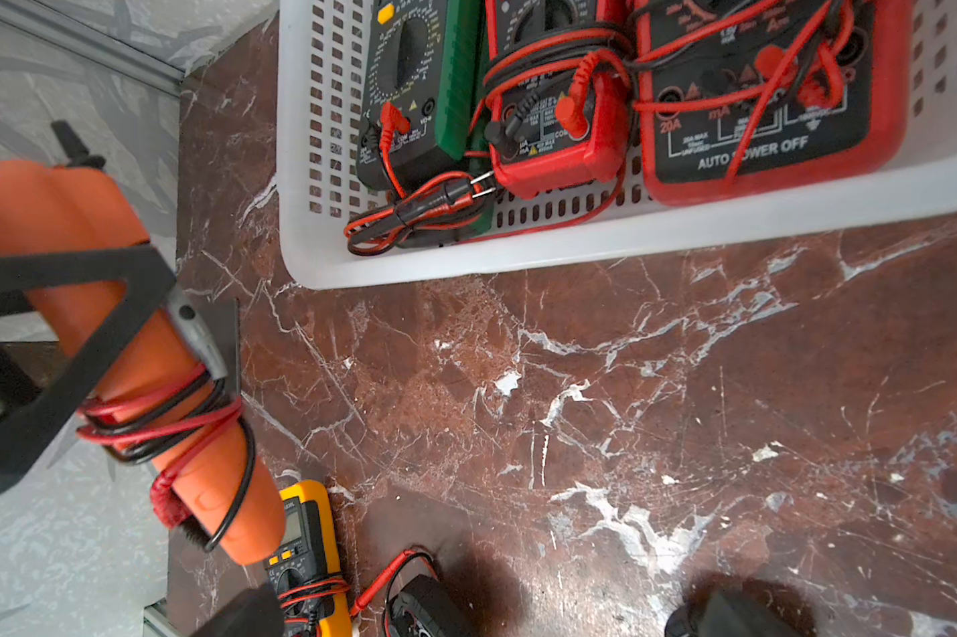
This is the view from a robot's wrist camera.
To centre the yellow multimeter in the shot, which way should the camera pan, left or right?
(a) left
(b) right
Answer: (a) left
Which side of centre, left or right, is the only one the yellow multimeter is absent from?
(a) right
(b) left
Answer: (a) right
